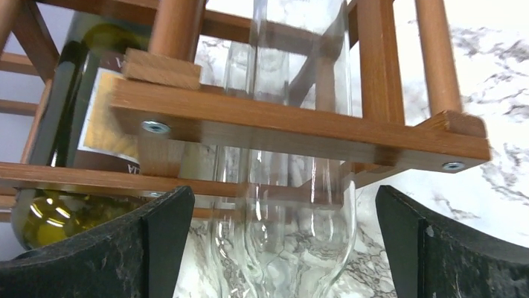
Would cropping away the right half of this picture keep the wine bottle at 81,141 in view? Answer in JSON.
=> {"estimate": "yes"}
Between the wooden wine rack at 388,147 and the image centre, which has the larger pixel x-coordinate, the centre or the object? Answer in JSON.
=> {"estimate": "the object"}
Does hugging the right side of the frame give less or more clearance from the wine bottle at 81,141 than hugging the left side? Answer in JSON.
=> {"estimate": "more"}
